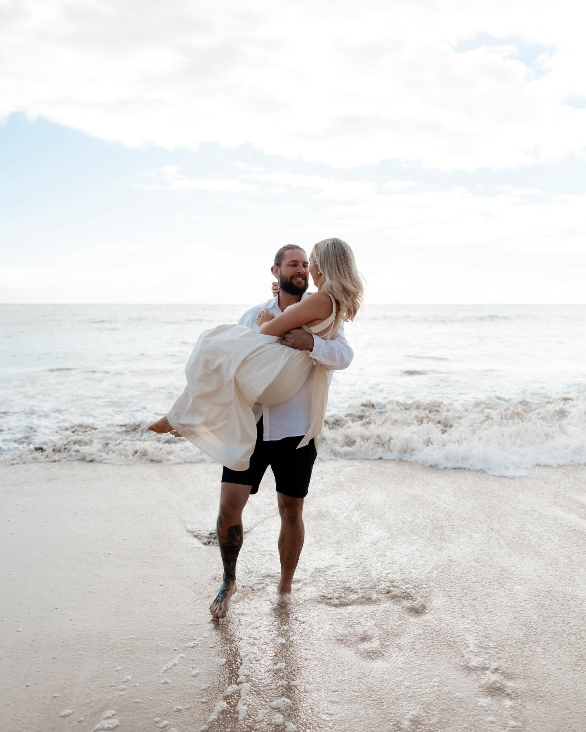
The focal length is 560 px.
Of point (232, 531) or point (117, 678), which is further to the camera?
point (232, 531)

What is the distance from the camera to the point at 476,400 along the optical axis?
9312 millimetres

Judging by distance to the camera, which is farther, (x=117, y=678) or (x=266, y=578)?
(x=266, y=578)

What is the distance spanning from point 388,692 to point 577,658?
3.05 feet

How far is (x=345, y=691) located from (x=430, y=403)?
688 centimetres

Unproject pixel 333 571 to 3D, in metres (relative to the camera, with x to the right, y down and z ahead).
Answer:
(0.25, 1.25, 3.38)

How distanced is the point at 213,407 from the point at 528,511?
2.88 metres

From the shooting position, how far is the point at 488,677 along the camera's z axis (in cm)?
235

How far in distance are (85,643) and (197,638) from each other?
0.52m

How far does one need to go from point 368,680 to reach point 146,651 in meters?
1.01

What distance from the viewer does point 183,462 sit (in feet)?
19.0

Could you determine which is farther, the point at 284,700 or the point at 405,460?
the point at 405,460

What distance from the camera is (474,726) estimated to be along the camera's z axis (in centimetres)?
206

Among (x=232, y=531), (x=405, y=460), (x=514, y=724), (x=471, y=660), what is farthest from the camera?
(x=405, y=460)

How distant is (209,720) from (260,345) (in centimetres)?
162

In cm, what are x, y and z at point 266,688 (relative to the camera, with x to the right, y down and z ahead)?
(-11, 133, 230)

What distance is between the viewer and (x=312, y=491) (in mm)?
4895

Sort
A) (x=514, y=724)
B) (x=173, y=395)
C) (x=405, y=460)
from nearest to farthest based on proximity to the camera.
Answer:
(x=514, y=724) → (x=405, y=460) → (x=173, y=395)

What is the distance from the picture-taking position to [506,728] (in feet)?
6.75

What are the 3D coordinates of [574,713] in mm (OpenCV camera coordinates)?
(1087, 1339, 2148)

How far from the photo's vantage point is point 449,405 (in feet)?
29.0

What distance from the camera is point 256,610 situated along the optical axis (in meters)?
2.96

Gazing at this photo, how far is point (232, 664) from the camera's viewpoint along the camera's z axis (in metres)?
2.47
